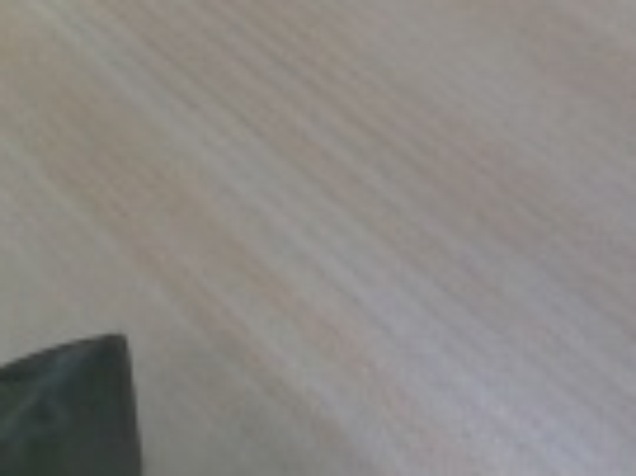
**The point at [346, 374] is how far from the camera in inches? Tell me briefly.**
Roughly 4.5 inches from the viewpoint.

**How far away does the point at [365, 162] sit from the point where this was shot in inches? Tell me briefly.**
It's about 5.1 inches away.

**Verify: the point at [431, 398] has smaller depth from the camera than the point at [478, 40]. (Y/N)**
Y

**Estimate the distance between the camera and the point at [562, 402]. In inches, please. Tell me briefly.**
The point at [562, 402] sits about 4.3 inches away.

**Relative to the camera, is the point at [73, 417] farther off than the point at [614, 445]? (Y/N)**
N

